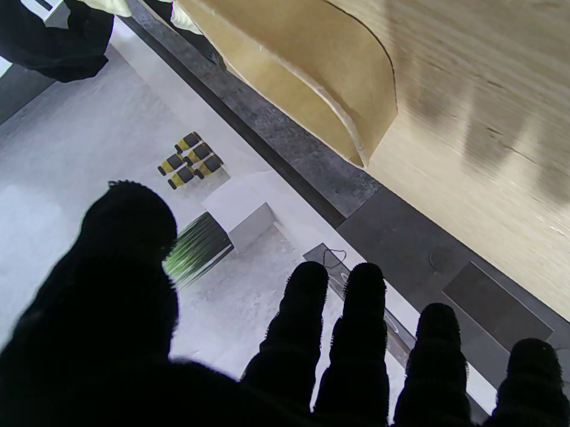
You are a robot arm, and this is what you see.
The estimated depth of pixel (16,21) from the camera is 32 cm.
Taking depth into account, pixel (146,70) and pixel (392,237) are 65 cm apart.
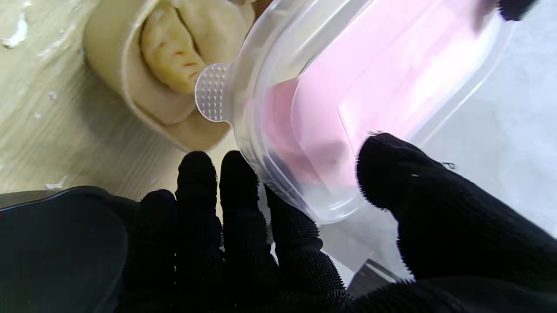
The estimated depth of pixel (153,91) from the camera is 17 cm.
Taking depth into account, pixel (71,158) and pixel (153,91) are 7 cm apart.
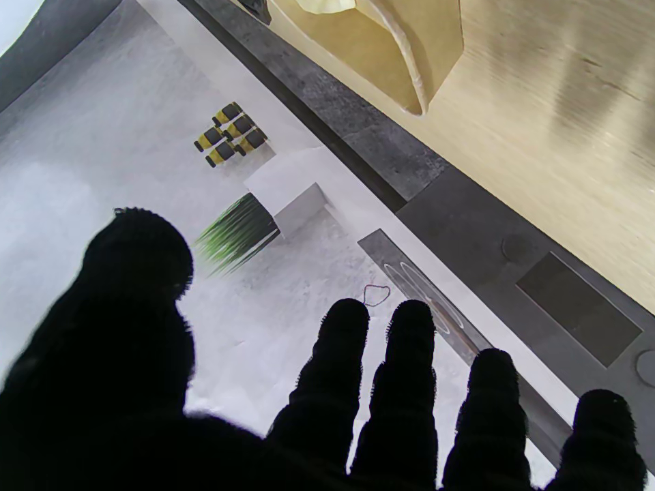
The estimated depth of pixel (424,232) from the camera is 45 cm.
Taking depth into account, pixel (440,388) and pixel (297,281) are 22 cm apart.
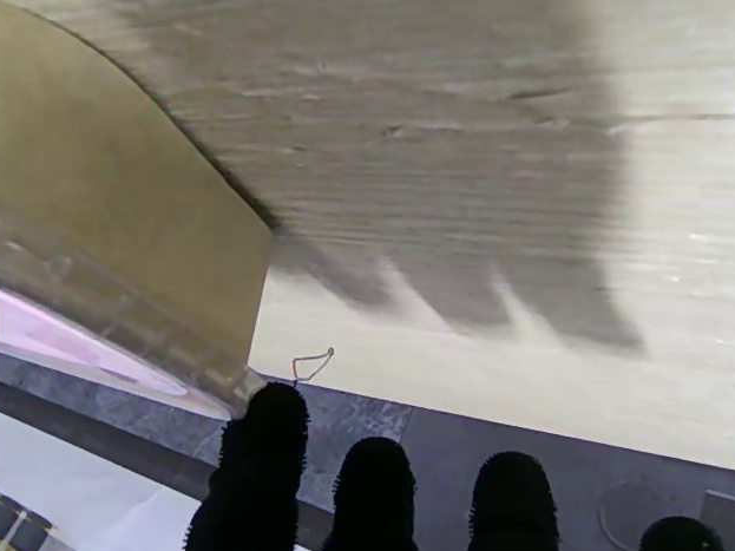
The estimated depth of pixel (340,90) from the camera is 10 cm.
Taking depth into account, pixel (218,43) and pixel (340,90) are 2 cm apart.
